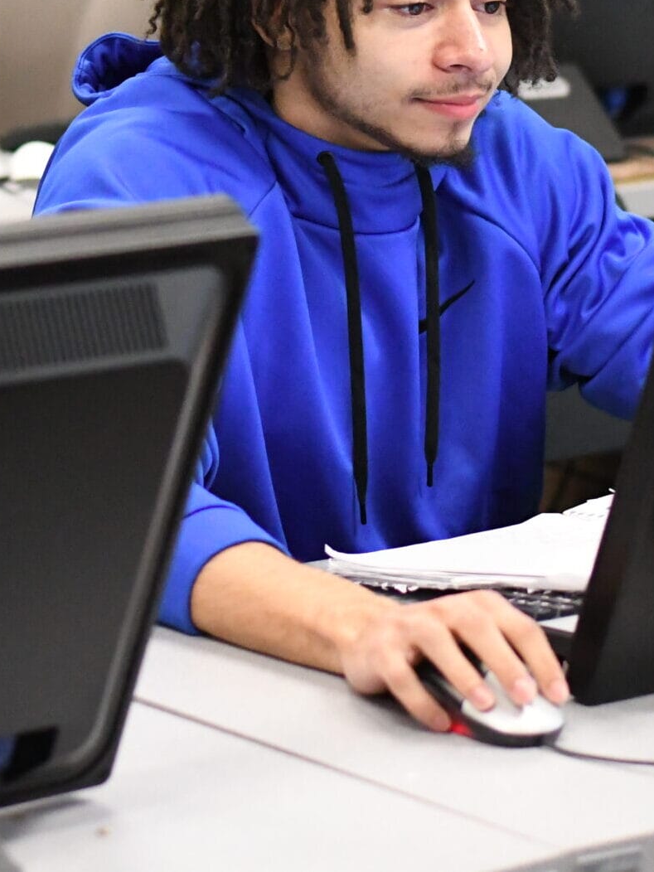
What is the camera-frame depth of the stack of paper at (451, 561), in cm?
370.6
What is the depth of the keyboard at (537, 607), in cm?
364.5
